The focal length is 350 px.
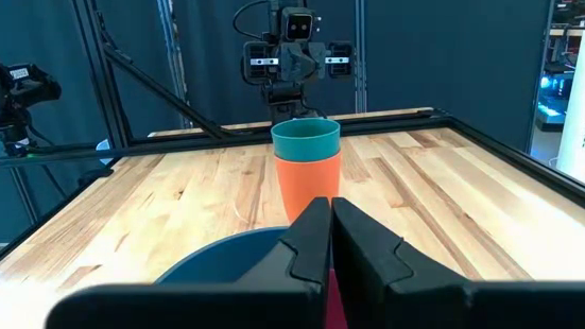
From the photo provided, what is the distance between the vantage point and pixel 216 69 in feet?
5.11

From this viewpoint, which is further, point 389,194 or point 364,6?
point 364,6

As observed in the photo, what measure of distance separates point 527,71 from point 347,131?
50.27 inches

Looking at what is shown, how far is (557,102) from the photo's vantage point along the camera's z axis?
278.1cm

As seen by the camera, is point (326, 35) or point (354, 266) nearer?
point (354, 266)

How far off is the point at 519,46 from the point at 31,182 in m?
2.35

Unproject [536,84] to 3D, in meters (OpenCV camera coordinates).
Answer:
(1.138, -0.373, 1.558)

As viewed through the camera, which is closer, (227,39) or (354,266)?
(354,266)

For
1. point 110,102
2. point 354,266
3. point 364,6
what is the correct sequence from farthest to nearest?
point 364,6, point 110,102, point 354,266

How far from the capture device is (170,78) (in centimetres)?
156.6

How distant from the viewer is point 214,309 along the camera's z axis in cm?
3.5

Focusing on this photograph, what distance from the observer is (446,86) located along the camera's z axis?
1.56 meters

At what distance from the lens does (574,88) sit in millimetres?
1657

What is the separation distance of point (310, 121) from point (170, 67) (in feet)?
4.38

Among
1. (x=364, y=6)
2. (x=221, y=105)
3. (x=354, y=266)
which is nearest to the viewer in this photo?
(x=354, y=266)

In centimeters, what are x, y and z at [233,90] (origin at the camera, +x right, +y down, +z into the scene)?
(-27.4, -34.1, 159.1)

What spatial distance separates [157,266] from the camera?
1.274 feet

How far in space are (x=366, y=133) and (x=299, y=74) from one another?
0.29 meters

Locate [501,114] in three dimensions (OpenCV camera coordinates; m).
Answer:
(0.998, -0.241, 1.607)

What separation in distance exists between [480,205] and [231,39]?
1.33 metres

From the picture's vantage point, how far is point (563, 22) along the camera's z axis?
9.283 ft

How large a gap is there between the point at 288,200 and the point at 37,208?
1.80 metres

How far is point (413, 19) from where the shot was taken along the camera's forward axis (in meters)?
1.46
